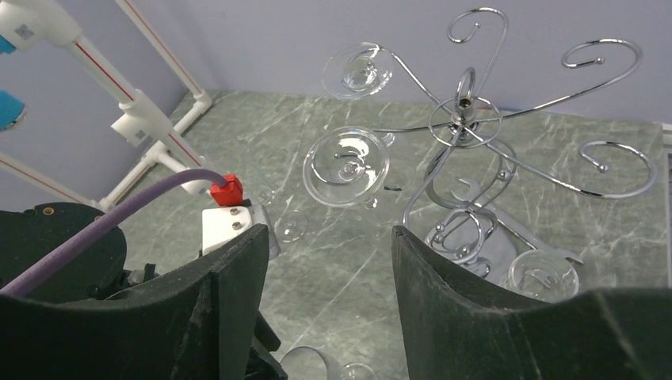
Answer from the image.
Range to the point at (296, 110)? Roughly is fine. 84 cm
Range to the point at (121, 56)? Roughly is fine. 87 cm
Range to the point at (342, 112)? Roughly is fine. 79 cm
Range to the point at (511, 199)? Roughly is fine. 57 cm
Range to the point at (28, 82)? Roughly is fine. 71 cm
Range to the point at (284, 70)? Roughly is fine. 81 cm
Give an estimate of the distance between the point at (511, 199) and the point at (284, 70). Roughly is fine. 57 cm
